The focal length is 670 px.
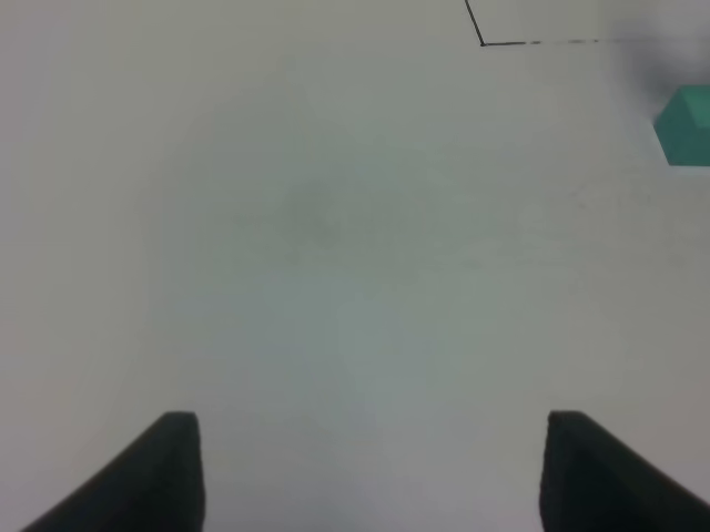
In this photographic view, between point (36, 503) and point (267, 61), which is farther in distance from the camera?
point (267, 61)

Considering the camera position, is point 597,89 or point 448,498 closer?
point 448,498

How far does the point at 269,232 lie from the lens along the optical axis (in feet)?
1.371

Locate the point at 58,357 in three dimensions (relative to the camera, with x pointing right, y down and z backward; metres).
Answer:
(-0.158, 0.051, -0.365)

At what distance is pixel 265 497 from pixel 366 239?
6.46 inches

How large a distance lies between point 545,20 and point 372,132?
191 mm

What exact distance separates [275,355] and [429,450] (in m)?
0.098

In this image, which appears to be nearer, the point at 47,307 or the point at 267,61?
the point at 47,307

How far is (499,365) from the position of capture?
382 millimetres

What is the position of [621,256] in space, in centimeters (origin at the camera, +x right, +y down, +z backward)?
(16.9, -0.4, -42.8)

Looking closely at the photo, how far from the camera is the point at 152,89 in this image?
472 millimetres

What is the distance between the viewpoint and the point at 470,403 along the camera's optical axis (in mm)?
369

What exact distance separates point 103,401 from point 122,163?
16.1cm

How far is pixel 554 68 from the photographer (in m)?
0.516

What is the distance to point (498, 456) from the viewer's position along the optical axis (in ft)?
1.163

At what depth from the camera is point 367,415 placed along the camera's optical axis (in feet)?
1.183

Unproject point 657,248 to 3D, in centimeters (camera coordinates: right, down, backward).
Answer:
(19.3, -0.9, -43.3)

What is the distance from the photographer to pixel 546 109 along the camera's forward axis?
493mm

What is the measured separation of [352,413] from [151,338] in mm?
118

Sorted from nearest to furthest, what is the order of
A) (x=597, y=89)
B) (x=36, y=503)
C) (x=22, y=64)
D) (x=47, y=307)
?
(x=36, y=503), (x=47, y=307), (x=22, y=64), (x=597, y=89)

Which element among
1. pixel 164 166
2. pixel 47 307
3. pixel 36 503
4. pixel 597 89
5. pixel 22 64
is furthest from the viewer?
pixel 597 89

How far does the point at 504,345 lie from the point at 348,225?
0.120 metres

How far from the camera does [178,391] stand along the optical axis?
1.180 ft
